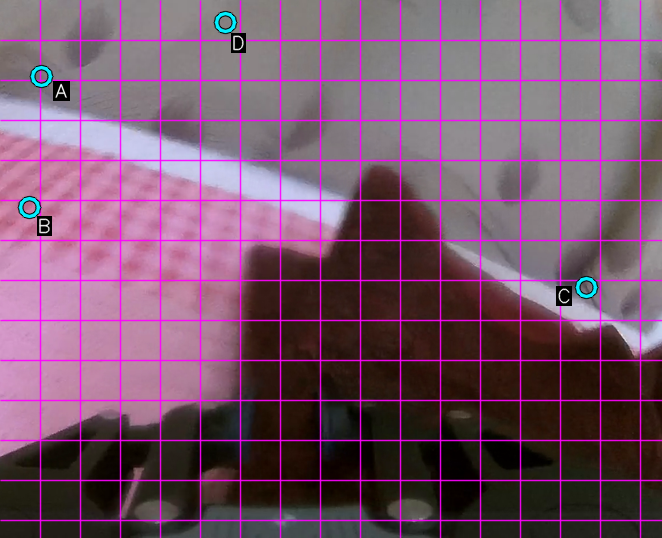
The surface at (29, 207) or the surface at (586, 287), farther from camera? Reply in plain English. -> The surface at (586, 287) lies farther out.
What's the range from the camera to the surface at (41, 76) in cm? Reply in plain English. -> The surface at (41, 76) sits about 37 cm away.
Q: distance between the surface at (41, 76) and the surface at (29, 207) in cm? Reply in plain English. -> Around 23 cm, point to point.
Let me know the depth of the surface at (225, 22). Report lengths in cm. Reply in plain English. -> 36 cm.
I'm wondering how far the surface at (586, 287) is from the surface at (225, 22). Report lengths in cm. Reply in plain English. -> The distance is about 56 cm.
